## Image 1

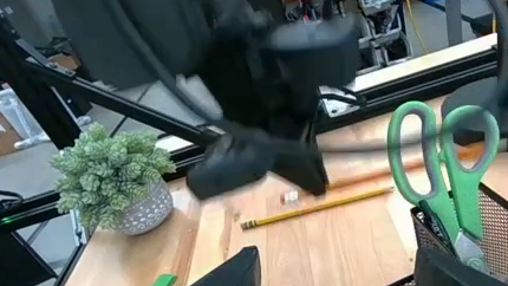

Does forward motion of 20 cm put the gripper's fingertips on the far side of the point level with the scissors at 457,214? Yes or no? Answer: Yes.
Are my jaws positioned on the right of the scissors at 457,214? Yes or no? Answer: No.
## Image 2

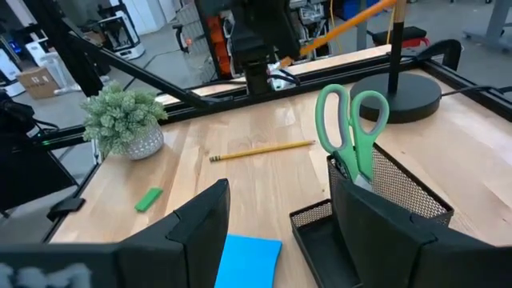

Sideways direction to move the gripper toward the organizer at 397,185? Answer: right
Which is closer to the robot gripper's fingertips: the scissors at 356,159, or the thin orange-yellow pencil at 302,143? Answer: scissors
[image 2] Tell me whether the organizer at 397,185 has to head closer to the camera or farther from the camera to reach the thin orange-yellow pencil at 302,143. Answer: farther
